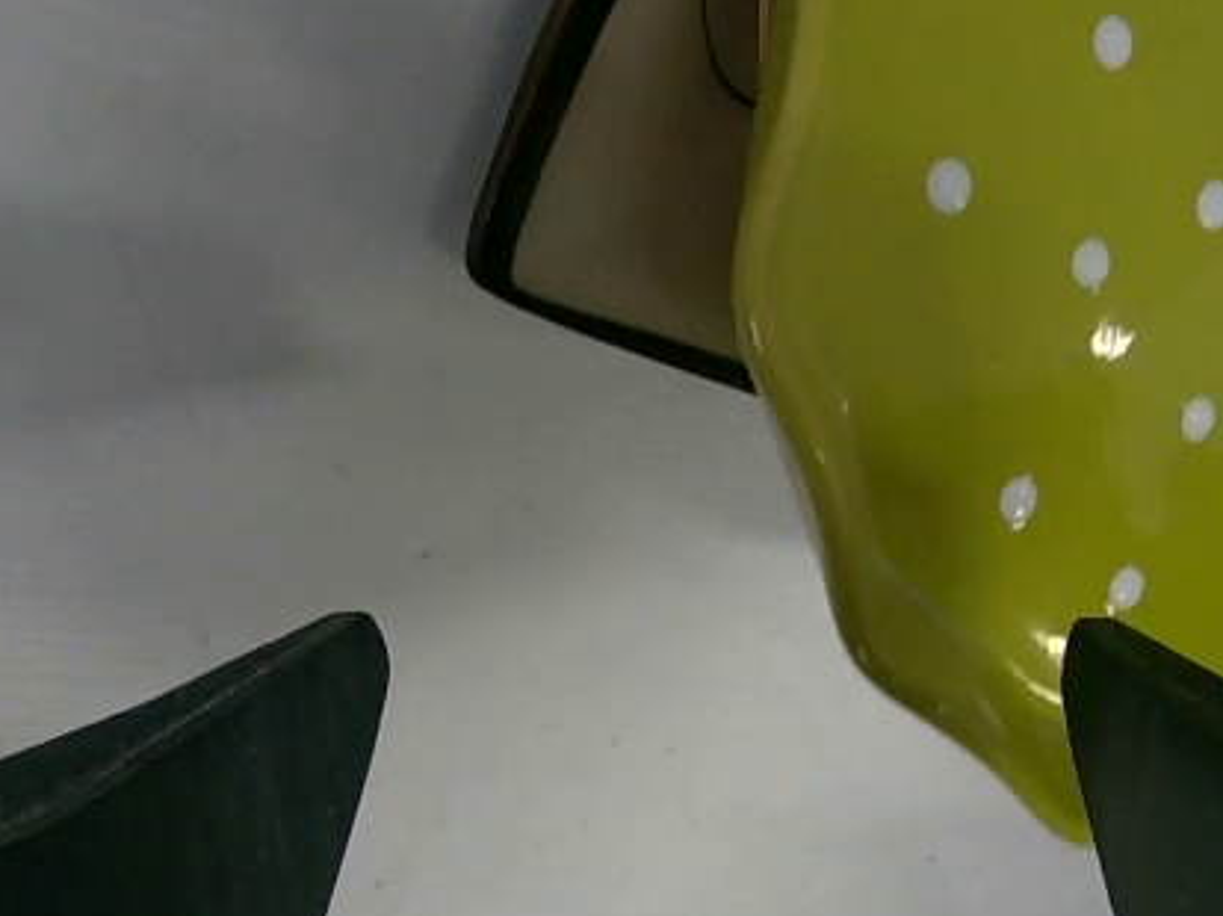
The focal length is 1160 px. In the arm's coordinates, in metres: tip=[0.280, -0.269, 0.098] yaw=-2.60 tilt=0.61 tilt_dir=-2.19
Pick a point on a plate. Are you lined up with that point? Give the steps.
Plate: pixel (1221, 161)
Where the gripper would land if it went straight down: (508, 385)
Offset right in the picture ≈ 0.095 m
Offset up in the picture ≈ 0.040 m
Picture right, in the arm's axes = (cos(yaw), sin(yaw)) = (cos(-2.60), sin(-2.60)) = (-0.857, -0.516)
Picture up, in the arm's axes = (-sin(yaw), cos(yaw)) = (0.516, -0.857)
Move = offset right * picture right + offset up * picture up = 0.095 * (-0.857, -0.516) + 0.040 * (0.516, -0.857) = (-0.061, -0.083) m
Target = tip + move = (0.280, -0.269) + (-0.061, -0.083) = (0.219, -0.352) m
Length of the move = sqrt((-0.061)^2 + (-0.083)^2) = 0.103 m
Lined up (within 0.02 m)? 0.103 >= 0.02, so no
